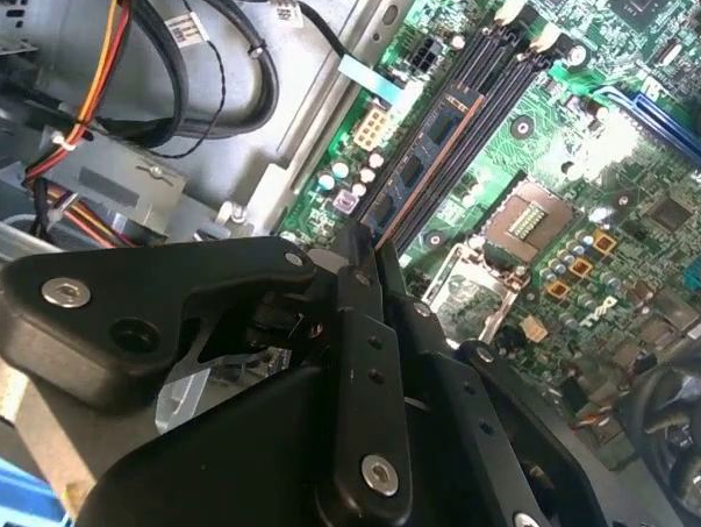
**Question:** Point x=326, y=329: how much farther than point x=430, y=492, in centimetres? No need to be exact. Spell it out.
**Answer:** three centimetres

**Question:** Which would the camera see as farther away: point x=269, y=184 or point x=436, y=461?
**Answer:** point x=269, y=184

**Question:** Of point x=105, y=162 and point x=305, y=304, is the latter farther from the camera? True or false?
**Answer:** false

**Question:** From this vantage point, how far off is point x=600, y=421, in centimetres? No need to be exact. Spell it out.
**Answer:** twenty-nine centimetres

